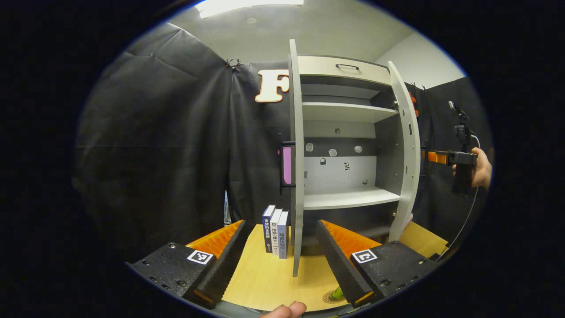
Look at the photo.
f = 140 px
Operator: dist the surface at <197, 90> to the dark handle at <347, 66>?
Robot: 70.1 cm
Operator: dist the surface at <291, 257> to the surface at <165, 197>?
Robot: 68.5 cm
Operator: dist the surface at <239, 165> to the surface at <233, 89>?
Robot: 58.2 cm
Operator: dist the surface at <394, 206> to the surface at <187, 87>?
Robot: 110.5 cm
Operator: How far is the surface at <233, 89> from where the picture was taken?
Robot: 80.6 cm
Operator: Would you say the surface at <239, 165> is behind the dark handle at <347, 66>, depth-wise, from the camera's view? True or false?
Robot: true
